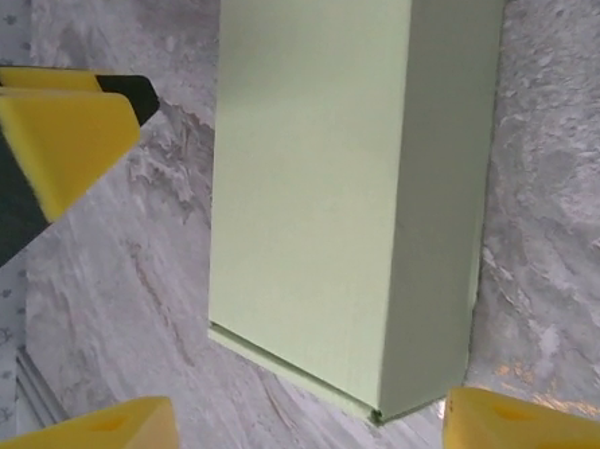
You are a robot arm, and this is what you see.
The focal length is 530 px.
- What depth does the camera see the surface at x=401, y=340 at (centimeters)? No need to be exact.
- 16 cm
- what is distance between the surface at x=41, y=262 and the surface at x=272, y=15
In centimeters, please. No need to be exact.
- 52 cm
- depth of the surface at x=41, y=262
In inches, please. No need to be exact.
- 24 in
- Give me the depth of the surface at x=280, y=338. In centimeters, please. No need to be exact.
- 19 cm
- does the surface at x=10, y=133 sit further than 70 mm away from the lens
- Yes
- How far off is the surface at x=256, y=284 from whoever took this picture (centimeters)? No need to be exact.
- 20 cm
